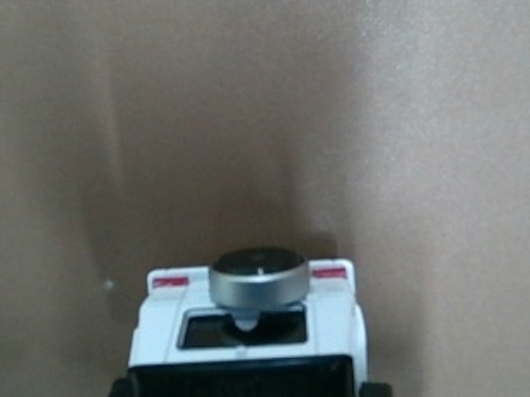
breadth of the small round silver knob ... 2.2 cm
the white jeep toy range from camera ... 13.6 cm
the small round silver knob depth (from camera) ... 14.4 cm
